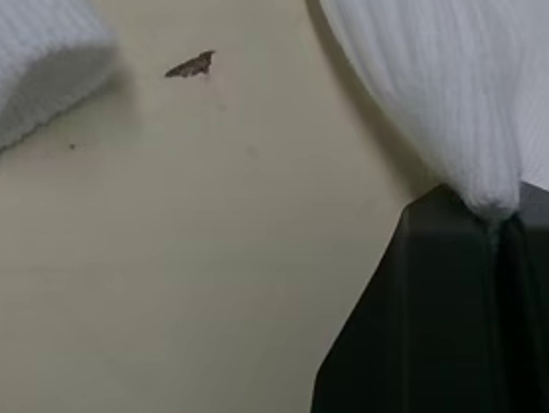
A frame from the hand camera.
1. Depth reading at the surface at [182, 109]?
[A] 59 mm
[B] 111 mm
[B] 111 mm
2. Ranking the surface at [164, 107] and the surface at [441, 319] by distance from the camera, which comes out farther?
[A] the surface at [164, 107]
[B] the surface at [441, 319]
[A] the surface at [164, 107]
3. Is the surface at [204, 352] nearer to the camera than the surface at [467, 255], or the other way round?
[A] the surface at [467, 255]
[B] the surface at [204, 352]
[A] the surface at [467, 255]
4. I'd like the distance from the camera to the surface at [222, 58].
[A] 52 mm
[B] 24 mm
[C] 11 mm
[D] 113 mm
[D] 113 mm
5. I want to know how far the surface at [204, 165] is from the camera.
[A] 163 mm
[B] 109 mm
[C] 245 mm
[B] 109 mm
